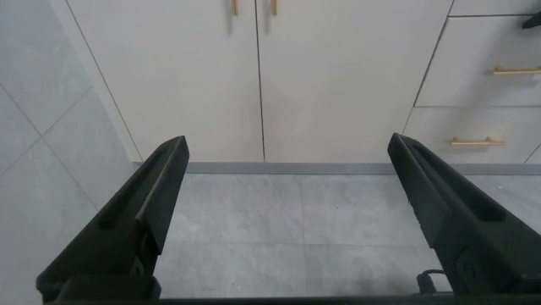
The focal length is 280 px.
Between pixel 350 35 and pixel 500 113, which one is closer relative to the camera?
pixel 350 35

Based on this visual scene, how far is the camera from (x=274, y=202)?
37.86 inches

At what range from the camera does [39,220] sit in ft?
1.884

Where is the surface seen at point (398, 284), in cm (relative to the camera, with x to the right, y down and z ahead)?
(35.7, 35.2, 75.4)

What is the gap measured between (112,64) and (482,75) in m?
0.954

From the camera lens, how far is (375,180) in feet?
3.305

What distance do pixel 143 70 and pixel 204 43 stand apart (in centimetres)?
18.5

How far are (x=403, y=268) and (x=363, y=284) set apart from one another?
13.1 centimetres

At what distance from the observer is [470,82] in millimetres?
719

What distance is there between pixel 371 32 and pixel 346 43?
0.197 ft

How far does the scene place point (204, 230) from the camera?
89.7cm

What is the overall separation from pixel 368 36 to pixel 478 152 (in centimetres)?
59.9

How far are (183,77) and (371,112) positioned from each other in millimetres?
531

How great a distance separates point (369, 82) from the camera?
0.723 m

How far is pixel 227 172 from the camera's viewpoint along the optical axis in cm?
106.0

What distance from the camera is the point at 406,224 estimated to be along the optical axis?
34.55 inches

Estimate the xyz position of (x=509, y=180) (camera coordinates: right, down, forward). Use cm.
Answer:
(86.7, 8.4, 98.0)

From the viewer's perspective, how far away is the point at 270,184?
1021 millimetres

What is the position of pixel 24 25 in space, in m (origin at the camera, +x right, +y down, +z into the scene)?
(-0.474, -0.253, 0.530)

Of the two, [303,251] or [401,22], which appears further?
[303,251]

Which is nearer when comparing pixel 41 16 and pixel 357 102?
pixel 41 16
